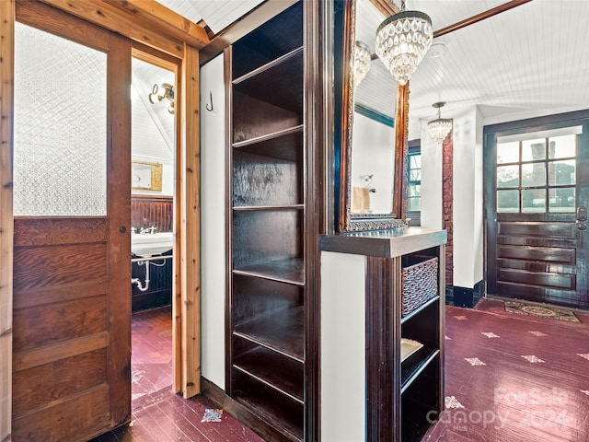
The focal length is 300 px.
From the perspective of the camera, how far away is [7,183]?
1267 mm

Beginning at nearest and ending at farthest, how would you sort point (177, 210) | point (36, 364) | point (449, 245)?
point (36, 364) → point (177, 210) → point (449, 245)

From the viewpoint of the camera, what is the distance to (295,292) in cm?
219

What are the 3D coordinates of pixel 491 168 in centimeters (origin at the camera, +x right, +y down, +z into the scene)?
(281, -74, 421)

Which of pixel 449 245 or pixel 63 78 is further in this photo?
pixel 449 245

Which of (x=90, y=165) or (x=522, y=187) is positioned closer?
(x=90, y=165)

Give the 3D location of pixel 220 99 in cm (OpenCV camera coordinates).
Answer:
(-46, -75, 183)

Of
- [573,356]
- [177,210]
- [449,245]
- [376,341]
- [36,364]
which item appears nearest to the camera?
[376,341]

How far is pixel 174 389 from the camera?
1978 mm

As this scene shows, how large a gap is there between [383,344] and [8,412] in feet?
5.29

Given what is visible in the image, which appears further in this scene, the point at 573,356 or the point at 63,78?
the point at 573,356

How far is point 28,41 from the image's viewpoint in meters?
1.38

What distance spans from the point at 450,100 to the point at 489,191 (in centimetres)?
149

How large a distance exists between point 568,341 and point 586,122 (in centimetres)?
271

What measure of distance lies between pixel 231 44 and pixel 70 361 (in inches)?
75.4

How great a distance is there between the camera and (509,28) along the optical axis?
2.17m

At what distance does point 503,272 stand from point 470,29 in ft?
11.0

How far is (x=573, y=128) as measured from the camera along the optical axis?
3.73 m

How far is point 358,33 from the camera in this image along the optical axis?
1508 mm

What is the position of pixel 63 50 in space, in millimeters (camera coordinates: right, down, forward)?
(-1155, -852, 1478)

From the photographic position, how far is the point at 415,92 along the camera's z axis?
10.9 ft

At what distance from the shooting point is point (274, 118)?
2061 millimetres

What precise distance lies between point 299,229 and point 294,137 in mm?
756
